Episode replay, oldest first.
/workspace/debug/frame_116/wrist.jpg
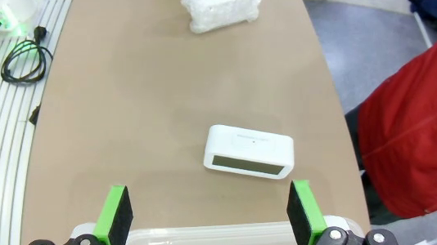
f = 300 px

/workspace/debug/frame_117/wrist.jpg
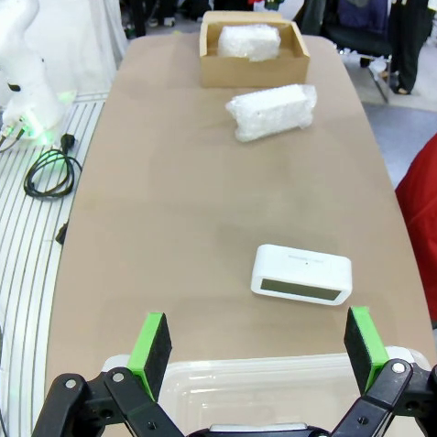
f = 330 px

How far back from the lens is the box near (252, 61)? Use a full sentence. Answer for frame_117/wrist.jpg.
The box near (252, 61) appears at a camera distance of 671 mm.
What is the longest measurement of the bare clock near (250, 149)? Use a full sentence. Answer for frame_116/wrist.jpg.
The length of the bare clock near (250, 149) is about 135 mm.
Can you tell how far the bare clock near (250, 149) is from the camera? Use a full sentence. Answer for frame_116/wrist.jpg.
Seen from the camera, the bare clock near (250, 149) lies at a depth of 430 mm.
